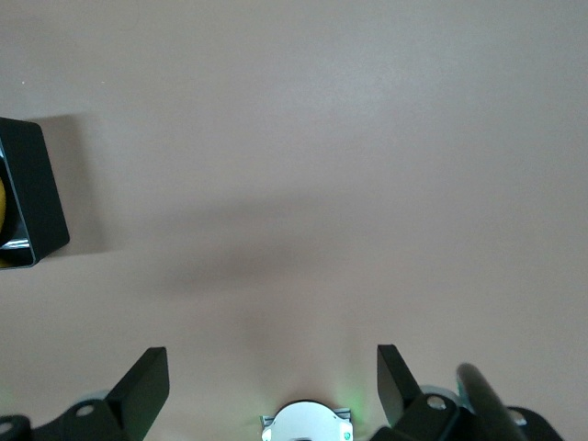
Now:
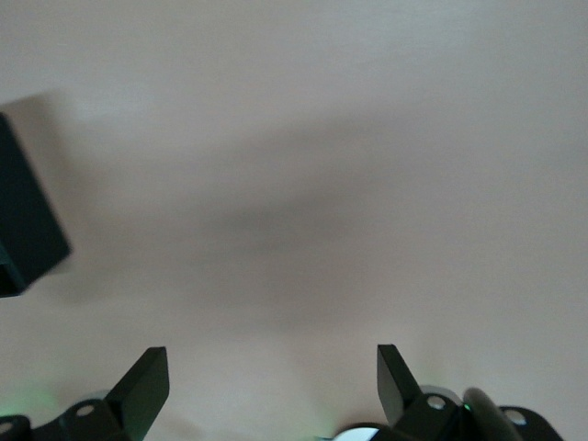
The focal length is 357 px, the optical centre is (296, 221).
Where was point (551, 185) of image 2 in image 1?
[429, 210]
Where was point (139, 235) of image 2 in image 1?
[132, 231]
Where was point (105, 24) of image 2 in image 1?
[139, 74]
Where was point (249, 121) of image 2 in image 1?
[235, 151]
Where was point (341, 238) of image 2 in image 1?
[292, 240]
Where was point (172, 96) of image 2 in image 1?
[180, 127]
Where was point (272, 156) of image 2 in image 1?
[248, 177]
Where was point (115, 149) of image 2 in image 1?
[127, 161]
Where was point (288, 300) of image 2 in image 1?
[248, 290]
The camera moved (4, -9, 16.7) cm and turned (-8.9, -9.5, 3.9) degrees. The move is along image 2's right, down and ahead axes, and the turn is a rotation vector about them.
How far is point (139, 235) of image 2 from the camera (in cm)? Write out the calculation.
Same point in image 1: (132, 231)
Lens distortion: small
Corrected for the turn = (132, 231) rotated by (8.9, 9.5, -3.9) degrees = (198, 185)
Parallax in x = 198 - 139 = 59 px
Pixels from centre = 198 - 296 = -98 px
Depth = (focal length * move right - pixels from centre * move ahead) / parallax = (357 * 4 - (-98) * 16.7) / 59 = (1428 - (-1636.6)) / 59 = 3064.6 / 59 = 51.9 cm
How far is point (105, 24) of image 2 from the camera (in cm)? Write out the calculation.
Same point in image 1: (139, 74)
Lens distortion: small
Corrected for the turn = (139, 74) rotated by (8.9, 9.5, -3.9) degrees = (185, 25)
Parallax in x = 185 - 105 = 80 px
Pixels from centre = 185 - 296 = -111 px
Depth = (focal length * move right - pixels from centre * move ahead) / parallax = (357 * 4 - (-111) * 16.7) / 80 = (1428 - (-1853.7)) / 80 = 3281.7 / 80 = 41.0 cm
